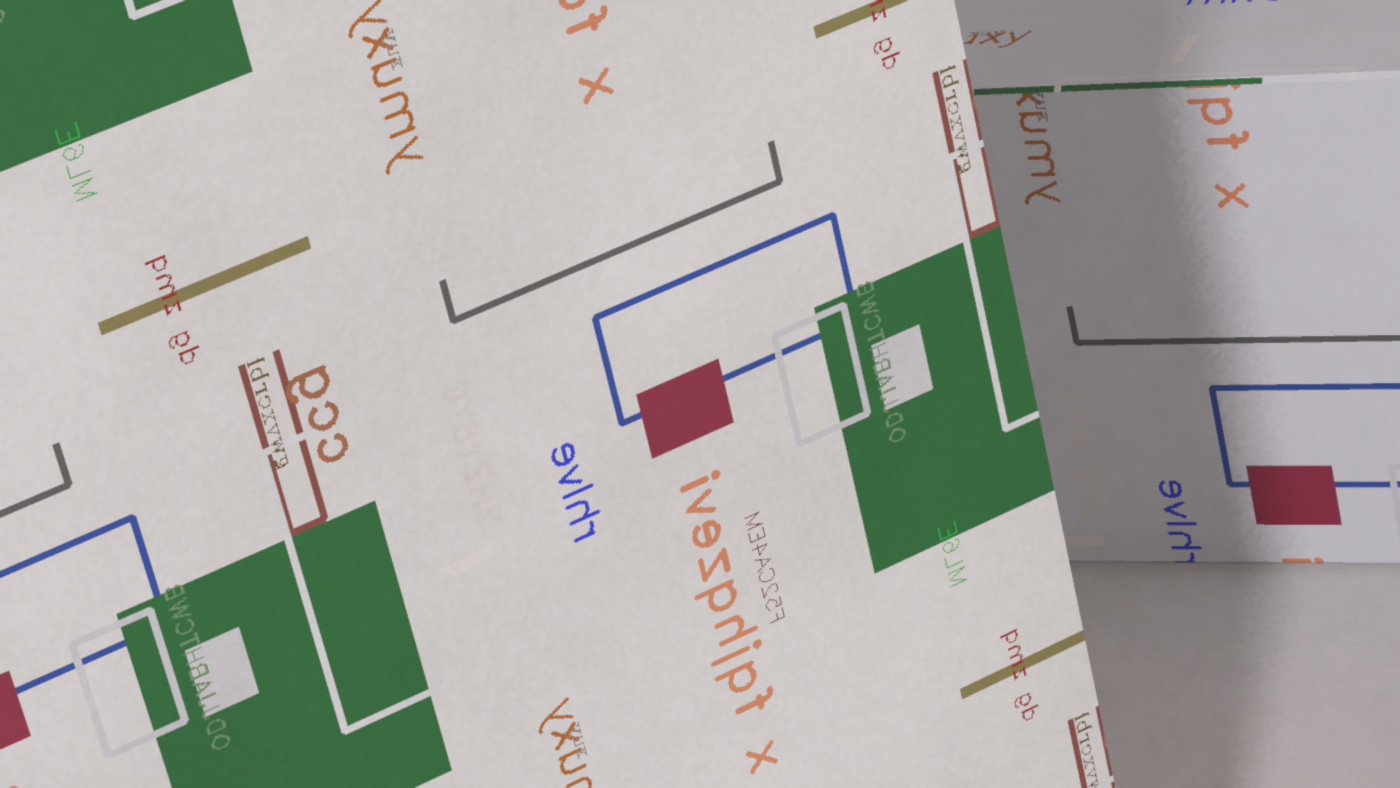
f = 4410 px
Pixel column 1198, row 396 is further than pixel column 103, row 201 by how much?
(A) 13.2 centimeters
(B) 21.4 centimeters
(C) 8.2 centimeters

(B)

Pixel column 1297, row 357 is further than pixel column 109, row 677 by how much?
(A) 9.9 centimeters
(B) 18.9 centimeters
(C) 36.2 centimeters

(B)

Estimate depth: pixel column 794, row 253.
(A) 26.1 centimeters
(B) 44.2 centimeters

(B)

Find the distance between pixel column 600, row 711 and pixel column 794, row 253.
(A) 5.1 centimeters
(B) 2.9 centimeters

(A)

